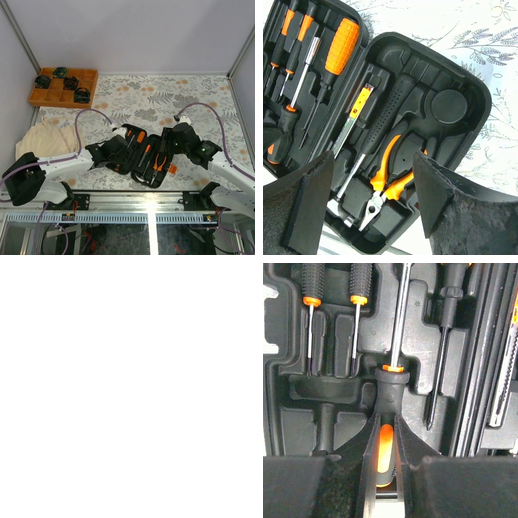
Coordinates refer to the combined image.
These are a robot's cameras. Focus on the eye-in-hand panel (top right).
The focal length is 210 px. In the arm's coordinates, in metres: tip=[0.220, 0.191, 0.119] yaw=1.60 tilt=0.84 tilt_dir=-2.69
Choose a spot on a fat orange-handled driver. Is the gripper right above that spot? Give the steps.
Fat orange-handled driver: pixel (341, 45)
Where the gripper would land: (406, 137)
Error right in the image ≈ -0.073 m
Error up in the image ≈ 0.102 m
Image right, in the arm's axes = (cos(yaw), sin(yaw)) = (cos(1.60), sin(1.60)) = (-0.029, 1.000)
Image up, in the arm's axes = (-sin(yaw), cos(yaw)) = (-1.000, -0.029)
Move = error right · image right + error up · image up = -0.073 · (-0.029, 1.000) + 0.102 · (-1.000, -0.029) = (-0.100, -0.076) m
Goal = tip + move = (0.220, 0.191) + (-0.100, -0.076) = (0.120, 0.115) m
Length of the move = √((-0.100)² + (-0.076)²) = 0.126 m
Lined up (within 0.02 m)? 0.126 ≥ 0.02, so no
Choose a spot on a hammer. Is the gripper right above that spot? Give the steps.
Hammer: pixel (385, 117)
Where the gripper would land: (406, 137)
Error right in the image ≈ -0.024 m
Error up in the image ≈ 0.022 m
Image right, in the arm's axes = (cos(yaw), sin(yaw)) = (cos(1.60), sin(1.60)) = (-0.029, 1.000)
Image up, in the arm's axes = (-sin(yaw), cos(yaw)) = (-1.000, -0.029)
Move = error right · image right + error up · image up = -0.024 · (-0.029, 1.000) + 0.022 · (-1.000, -0.029) = (-0.021, -0.025) m
Goal = tip + move = (0.220, 0.191) + (-0.021, -0.025) = (0.199, 0.166) m
Length of the move = √((-0.021)² + (-0.025)²) = 0.033 m
Lined up (within 0.02 m)? 0.033 ≥ 0.02, so no
